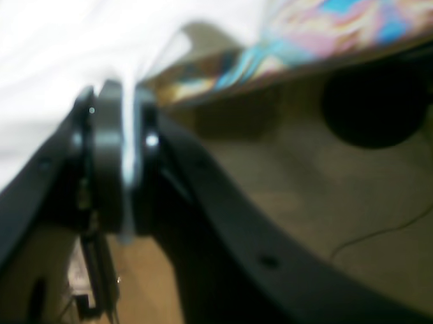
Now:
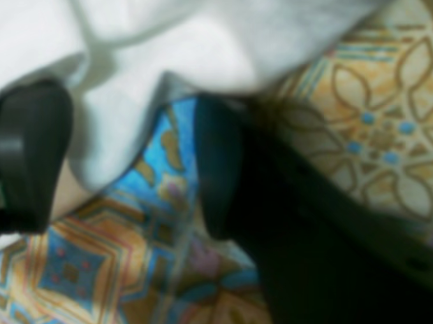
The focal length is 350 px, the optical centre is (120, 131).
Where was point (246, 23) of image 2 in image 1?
out of view
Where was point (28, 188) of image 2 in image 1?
on the gripper
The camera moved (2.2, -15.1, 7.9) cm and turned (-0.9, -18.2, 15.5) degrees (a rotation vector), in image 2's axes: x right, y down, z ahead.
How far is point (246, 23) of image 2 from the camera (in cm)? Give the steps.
Match in image 1: out of view, so can't triangulate
Depth by eye ≈ 9.1 cm
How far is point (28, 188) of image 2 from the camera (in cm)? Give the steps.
Match in image 1: it moves with the camera, so can't triangulate
Depth by eye ≈ 8.2 cm
